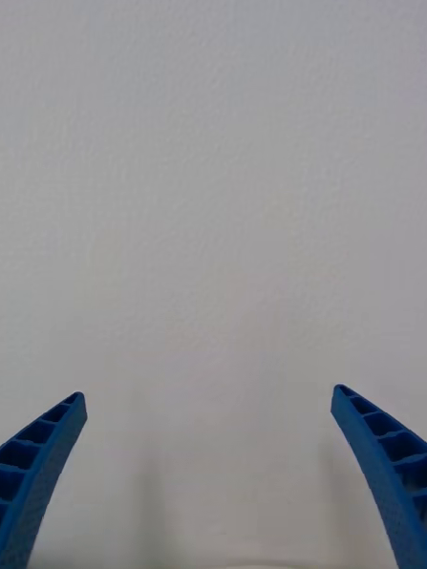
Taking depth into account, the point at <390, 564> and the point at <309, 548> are 42 mm apart.
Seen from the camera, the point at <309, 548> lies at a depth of 198 mm.
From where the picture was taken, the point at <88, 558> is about 216 mm away.
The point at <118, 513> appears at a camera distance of 207 mm.
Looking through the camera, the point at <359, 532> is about 194 mm away.
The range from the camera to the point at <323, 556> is 199 mm.
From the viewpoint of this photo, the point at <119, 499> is 206 mm away.
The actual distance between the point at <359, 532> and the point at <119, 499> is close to 130 mm.
